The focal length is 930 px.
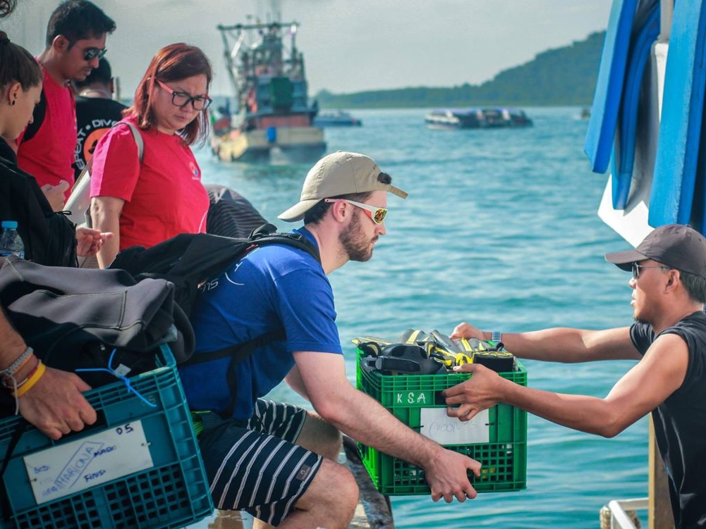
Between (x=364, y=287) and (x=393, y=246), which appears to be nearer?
(x=364, y=287)

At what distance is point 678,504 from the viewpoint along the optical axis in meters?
3.10

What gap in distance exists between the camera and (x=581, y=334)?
3.70 metres

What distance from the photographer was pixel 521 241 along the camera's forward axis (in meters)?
25.4

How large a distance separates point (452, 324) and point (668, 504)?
11.5 meters

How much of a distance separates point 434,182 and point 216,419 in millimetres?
43036

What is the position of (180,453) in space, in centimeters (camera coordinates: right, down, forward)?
(-46, 51, 253)

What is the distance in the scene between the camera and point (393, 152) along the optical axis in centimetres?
7195

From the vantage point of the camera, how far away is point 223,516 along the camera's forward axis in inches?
154

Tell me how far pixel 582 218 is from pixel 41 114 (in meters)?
27.2

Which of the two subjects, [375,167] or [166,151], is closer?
[375,167]

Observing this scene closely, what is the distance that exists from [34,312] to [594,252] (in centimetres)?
2167

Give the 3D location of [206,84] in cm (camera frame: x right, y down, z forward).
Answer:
(-65, -81, 418)

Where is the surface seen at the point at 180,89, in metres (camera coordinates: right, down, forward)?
(-0.75, -0.76, 4.08)

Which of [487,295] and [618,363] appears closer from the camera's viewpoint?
[618,363]

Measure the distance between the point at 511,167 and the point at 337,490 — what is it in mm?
51494

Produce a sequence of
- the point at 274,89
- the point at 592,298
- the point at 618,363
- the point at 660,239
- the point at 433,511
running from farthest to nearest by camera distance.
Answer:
the point at 274,89 → the point at 592,298 → the point at 618,363 → the point at 433,511 → the point at 660,239

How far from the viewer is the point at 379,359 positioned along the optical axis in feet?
10.1

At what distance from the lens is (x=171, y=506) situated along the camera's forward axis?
2570 millimetres

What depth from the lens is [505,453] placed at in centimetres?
317

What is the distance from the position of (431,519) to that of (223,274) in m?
4.21

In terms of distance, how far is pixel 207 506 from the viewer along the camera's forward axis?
2.59 meters

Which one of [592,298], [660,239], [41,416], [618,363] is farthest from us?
[592,298]
